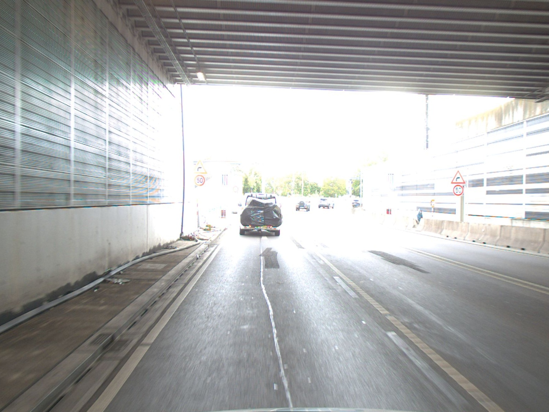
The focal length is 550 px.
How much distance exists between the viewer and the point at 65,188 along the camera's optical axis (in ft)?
28.0

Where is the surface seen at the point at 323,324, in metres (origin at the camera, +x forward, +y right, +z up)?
(7.09, 0.63, -1.45)

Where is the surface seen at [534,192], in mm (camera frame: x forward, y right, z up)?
(22901, 10885, 554)

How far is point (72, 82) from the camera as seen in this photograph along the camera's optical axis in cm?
880

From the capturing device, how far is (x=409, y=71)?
16541mm

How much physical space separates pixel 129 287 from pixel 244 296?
2.09 m

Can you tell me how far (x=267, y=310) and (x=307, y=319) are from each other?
2.78 ft

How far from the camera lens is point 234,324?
22.8ft

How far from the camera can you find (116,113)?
11490mm

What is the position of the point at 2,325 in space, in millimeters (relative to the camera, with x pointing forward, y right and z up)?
(6380, -3078, -1291)

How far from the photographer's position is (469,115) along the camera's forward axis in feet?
99.5

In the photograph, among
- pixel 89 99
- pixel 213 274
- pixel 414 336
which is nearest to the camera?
pixel 414 336

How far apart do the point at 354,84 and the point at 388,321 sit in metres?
12.8

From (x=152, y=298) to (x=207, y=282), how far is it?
216 cm

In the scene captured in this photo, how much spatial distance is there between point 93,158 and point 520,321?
7386mm

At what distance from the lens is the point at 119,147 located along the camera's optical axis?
11756 mm

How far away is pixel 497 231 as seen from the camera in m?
23.3

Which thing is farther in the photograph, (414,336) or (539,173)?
(539,173)

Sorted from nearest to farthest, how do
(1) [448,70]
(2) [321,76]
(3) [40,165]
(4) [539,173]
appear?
(3) [40,165]
(1) [448,70]
(2) [321,76]
(4) [539,173]

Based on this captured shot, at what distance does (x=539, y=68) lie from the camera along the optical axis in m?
15.8

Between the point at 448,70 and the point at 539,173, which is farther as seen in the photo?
the point at 539,173

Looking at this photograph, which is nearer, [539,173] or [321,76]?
[321,76]

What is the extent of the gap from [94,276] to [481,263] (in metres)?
9.78
